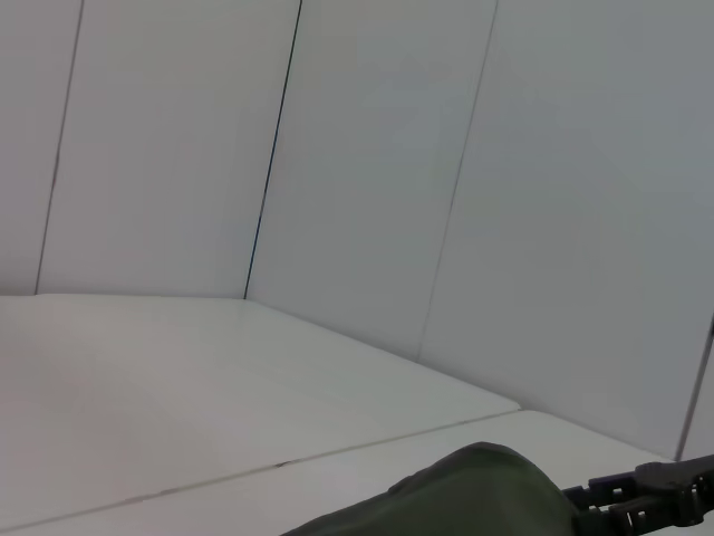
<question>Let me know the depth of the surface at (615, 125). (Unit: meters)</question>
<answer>0.847</answer>
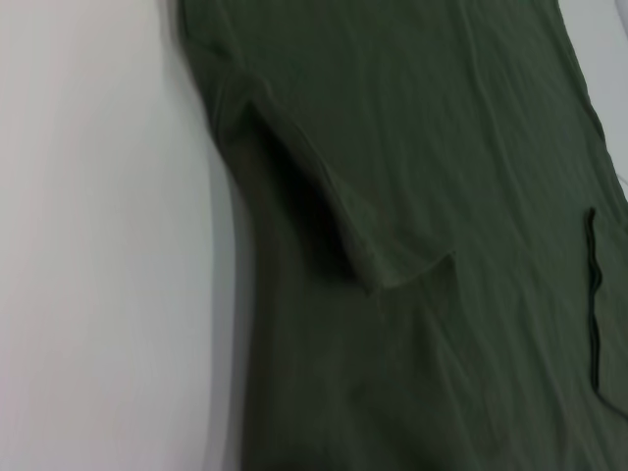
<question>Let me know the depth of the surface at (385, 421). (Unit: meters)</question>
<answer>0.226</answer>
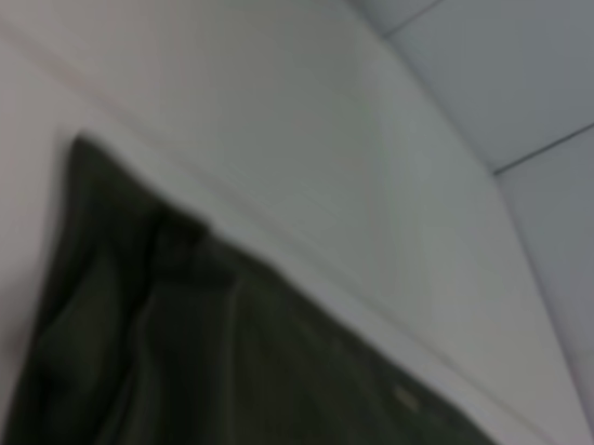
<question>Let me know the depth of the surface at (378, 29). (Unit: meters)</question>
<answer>0.961</answer>
